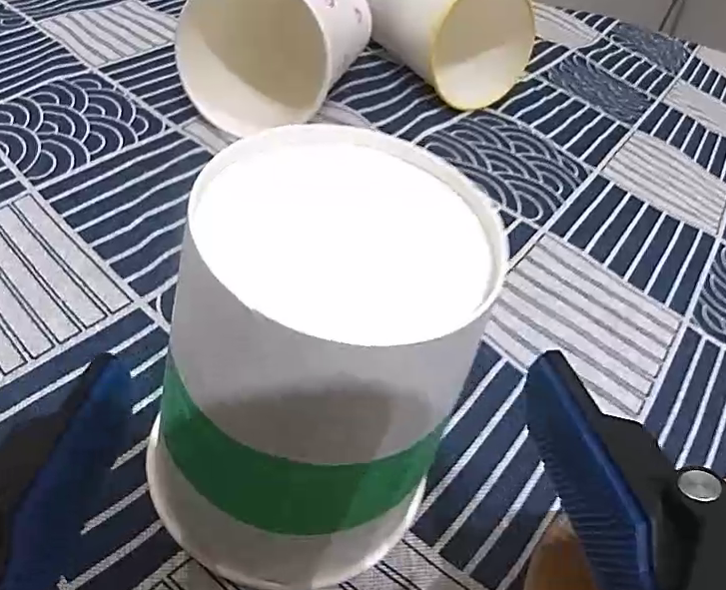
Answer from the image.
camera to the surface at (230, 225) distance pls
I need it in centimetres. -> 9.1 centimetres
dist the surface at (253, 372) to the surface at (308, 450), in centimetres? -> 1.8 centimetres
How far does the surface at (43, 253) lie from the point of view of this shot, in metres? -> 0.195 metres
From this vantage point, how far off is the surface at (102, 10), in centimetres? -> 33.3 centimetres
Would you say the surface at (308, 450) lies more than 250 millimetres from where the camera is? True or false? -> false
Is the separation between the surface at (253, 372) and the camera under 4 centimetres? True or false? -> false
